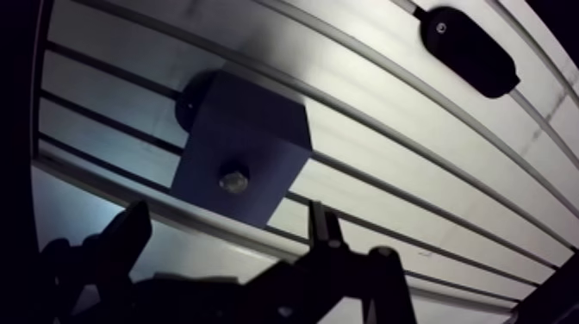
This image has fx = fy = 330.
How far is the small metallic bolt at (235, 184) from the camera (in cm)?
22.0
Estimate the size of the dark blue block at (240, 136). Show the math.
True size ≈ 9.7 cm
Edges: (210, 209), (261, 87)
Size in the image = √((261 - 210)² + (209 - 87)²) = 132 px
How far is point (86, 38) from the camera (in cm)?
22.0
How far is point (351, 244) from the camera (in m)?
0.358
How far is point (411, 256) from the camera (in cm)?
37.6
